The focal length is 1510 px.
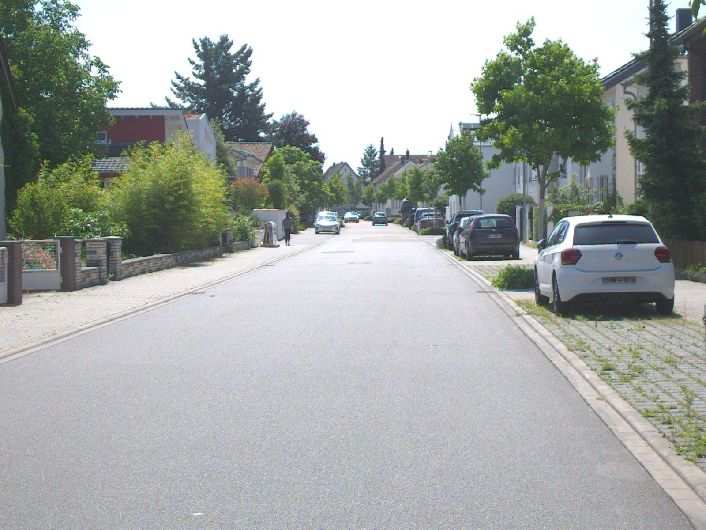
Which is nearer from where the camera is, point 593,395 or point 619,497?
point 619,497

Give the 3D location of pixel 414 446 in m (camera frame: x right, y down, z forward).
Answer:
(0.41, 1.19, 9.97)

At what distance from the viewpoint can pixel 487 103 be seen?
1247 inches

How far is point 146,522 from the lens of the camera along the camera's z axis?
7.73 meters

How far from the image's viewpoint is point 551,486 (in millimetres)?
8674

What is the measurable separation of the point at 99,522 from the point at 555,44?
24557mm

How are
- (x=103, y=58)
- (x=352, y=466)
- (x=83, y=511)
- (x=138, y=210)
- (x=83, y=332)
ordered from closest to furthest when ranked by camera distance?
(x=83, y=511)
(x=352, y=466)
(x=83, y=332)
(x=138, y=210)
(x=103, y=58)

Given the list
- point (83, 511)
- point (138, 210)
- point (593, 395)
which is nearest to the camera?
point (83, 511)

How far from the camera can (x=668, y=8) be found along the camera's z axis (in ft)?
111

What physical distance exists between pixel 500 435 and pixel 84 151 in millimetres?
39781

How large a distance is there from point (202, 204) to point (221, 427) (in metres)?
34.9

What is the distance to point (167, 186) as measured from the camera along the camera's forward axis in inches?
1792

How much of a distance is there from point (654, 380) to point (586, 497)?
17.3 ft

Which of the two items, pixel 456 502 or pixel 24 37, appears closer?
pixel 456 502

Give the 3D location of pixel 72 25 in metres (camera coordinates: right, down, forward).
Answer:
(-9.57, -8.12, 51.71)

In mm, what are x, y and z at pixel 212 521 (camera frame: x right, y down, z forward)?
(-712, 1295, 7690)

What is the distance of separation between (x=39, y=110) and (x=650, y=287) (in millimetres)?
26218

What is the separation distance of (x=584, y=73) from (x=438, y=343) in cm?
1391

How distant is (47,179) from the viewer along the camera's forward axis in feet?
143

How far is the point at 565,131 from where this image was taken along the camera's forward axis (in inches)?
1160

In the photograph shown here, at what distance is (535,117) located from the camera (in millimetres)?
30116

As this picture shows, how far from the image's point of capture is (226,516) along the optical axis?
25.5 ft

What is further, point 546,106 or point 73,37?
point 73,37
